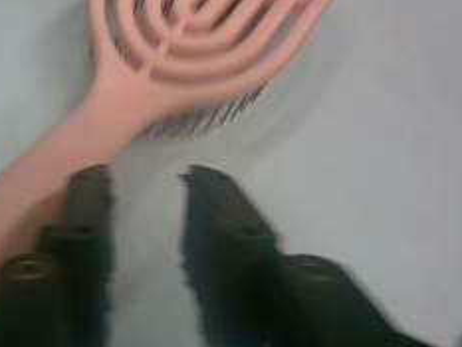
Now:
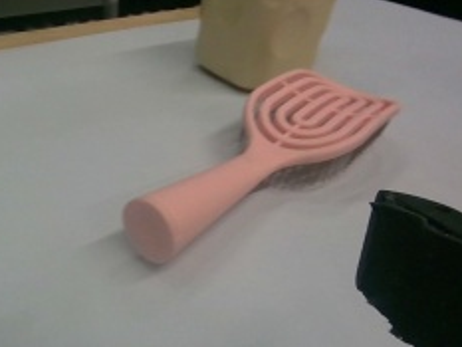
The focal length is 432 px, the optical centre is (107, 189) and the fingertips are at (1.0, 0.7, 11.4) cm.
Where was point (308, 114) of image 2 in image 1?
out of view
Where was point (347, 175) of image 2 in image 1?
[257, 99]
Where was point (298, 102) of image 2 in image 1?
out of view
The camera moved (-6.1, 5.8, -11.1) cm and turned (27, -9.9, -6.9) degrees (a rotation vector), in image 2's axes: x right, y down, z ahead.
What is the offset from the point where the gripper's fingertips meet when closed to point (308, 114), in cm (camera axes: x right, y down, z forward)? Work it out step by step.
Same point in image 1: out of view, so can't triangulate
Depth by eye ≈ 26.6 cm
Right of the camera = (x - centre x) × depth / focal length = (308 - 107) × 26.6 / 432 = 12.4 cm
Down from the camera = (y - centre y) × depth / focal length = (114 - 189) × 26.6 / 432 = -4.6 cm
Offset = (right, down, depth) - fingertips = (12.4, -4.6, 26.6) - (1.0, 0.7, 11.4) = (11.4, -5.3, 15.2) cm
Between the fingers? no
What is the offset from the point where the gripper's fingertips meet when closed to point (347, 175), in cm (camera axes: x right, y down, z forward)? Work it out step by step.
Same point in image 1: (257, 99)
Lens distortion: small
Corrected for the turn = (257, 99) rotated by (-27, 9.9, 6.9) degrees = (351, 334)
Parallax in y = 334 - 175 = 159 px
Pixels from centre = 334 - 189 = 145 px
Depth = (focal length × move down - pixels from centre × move ahead) / parallax = (432 × 5.8 - 145 × (-11.1)) / 159 = (2505.6 - (-1609.5)) / 159 = 4115.1 / 159 = 25.9 cm
Right of the camera = (x - centre x) × depth / focal length = (347 - 107) × 25.9 / 432 = 14.4 cm
Down from the camera = (y - centre y) × depth / focal length = (175 - 189) × 25.9 / 432 = -0.8 cm
Offset = (right, down, depth) - fingertips = (14.4, -0.8, 25.9) - (1.0, 0.7, 11.4) = (13.4, -1.5, 14.5) cm
Between the fingers? no
